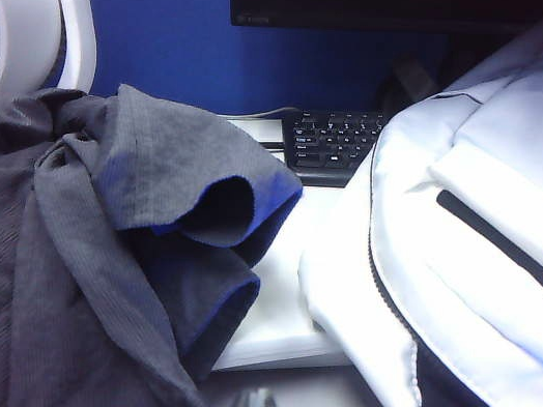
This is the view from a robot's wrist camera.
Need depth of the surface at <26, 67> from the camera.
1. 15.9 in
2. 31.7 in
1
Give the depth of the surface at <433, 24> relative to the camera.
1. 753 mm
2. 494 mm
2
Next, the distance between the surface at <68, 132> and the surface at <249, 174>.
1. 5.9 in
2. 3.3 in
1
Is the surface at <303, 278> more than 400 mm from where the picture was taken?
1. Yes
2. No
2
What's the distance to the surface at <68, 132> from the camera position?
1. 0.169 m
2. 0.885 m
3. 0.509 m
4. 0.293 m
4
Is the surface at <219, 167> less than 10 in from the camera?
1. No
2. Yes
2
